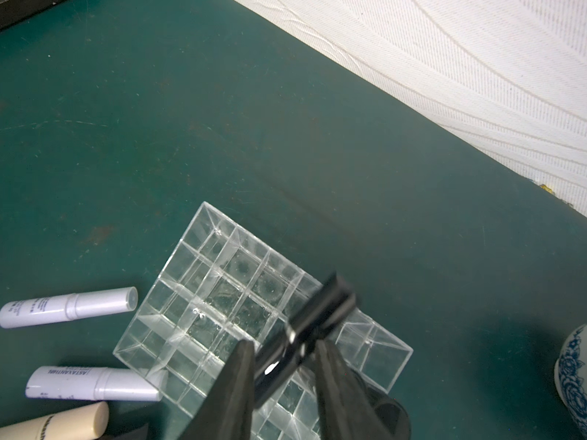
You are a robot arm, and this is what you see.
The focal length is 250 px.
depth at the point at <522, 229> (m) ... 0.280
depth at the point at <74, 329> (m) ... 0.178
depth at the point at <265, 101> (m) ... 0.274
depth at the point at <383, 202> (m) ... 0.260
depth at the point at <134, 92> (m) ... 0.246
